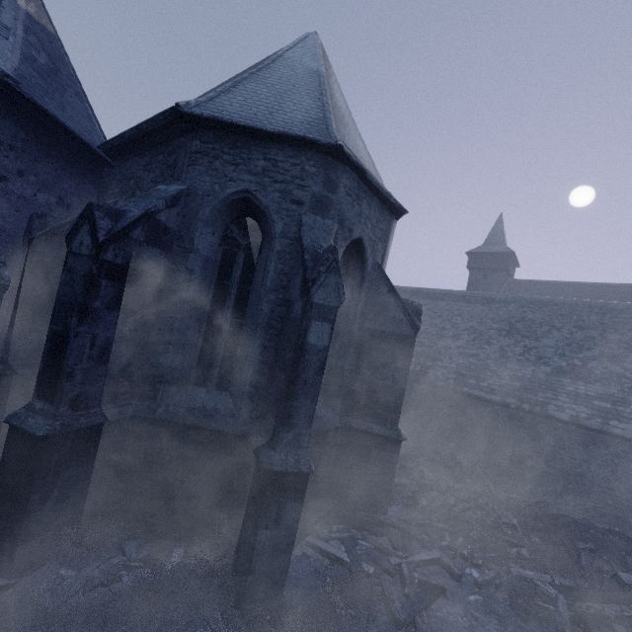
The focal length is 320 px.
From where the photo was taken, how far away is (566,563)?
694cm

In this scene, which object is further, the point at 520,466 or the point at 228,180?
the point at 520,466

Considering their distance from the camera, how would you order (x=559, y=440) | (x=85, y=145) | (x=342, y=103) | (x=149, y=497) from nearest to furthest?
1. (x=149, y=497)
2. (x=85, y=145)
3. (x=342, y=103)
4. (x=559, y=440)

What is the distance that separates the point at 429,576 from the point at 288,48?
479 inches

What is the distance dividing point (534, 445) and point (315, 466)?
1142cm

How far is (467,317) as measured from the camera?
64.7 feet

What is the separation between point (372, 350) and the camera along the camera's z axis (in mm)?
7504

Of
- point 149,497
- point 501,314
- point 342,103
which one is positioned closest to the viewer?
point 149,497

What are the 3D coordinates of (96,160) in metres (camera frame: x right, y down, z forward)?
(-5.48, -3.88, 7.88)

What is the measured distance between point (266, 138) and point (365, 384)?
5511 mm

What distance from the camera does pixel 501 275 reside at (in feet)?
101

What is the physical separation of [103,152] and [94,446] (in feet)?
22.6

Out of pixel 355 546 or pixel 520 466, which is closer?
pixel 355 546

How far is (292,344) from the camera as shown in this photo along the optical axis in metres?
4.77

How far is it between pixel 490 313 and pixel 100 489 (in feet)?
67.0

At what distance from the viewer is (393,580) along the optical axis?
5930 mm

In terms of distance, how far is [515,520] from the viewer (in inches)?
319

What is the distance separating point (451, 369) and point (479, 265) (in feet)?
65.4

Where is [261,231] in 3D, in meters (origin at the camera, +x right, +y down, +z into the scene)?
(-1.04, -1.61, 6.02)

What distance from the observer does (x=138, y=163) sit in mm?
6984

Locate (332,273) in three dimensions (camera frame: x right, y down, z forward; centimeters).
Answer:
(24, -64, 470)

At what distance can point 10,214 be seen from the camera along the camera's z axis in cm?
617

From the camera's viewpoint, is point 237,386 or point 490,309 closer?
point 237,386
